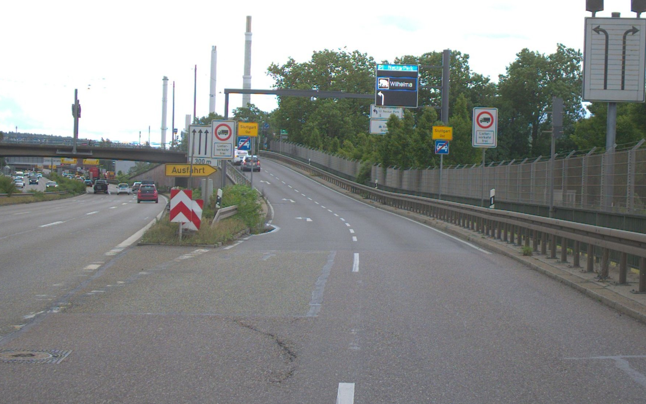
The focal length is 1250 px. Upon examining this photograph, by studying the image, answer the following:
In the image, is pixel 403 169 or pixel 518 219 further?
pixel 403 169

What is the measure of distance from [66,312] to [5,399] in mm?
6047

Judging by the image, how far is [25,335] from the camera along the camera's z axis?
12144 mm

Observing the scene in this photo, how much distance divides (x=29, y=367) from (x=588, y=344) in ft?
17.8

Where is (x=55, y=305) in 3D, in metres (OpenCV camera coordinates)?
(-3.23, 1.24, 15.15)

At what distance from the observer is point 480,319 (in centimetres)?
1437

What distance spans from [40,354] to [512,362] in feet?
13.4

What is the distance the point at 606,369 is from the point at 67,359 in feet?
14.8

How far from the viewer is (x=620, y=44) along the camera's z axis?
25.3 metres

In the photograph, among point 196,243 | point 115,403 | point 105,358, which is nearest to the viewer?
point 115,403

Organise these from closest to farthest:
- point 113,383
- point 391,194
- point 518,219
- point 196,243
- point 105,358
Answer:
point 113,383, point 105,358, point 196,243, point 518,219, point 391,194

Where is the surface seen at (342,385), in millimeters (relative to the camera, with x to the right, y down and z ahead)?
(146, 1371, 9452)

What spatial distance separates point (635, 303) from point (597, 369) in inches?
219

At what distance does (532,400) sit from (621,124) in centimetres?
2713

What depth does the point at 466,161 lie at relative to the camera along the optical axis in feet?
194

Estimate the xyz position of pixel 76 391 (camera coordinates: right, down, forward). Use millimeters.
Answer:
(-1754, 1339, 8913)

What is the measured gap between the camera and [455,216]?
165ft

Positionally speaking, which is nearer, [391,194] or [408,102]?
[408,102]

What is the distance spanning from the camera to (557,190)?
32.3m

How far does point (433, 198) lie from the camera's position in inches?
2512

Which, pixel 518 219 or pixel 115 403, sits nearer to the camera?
pixel 115 403

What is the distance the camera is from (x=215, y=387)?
366 inches

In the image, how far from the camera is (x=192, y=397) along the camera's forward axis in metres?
8.80
